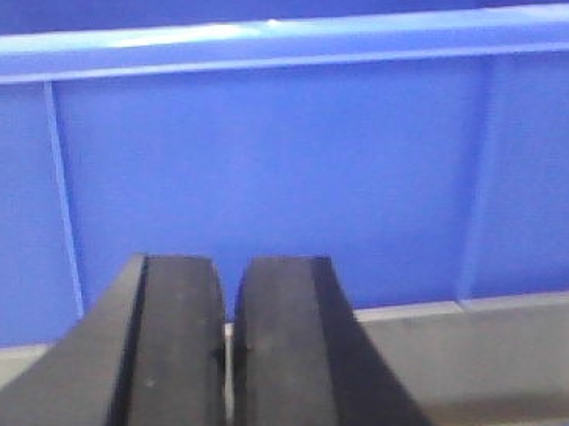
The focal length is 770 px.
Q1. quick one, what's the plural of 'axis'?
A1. The plural of 'axis' is 'axes'.

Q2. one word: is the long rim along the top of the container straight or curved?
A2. Straight

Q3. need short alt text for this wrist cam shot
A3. Gripper facing a plain plastic wall

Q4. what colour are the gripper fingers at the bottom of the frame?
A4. The gripper fingers are dark grey.

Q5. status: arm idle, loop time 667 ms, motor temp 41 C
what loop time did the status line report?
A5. 667 ms

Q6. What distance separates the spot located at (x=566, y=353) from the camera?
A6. 0.451 m

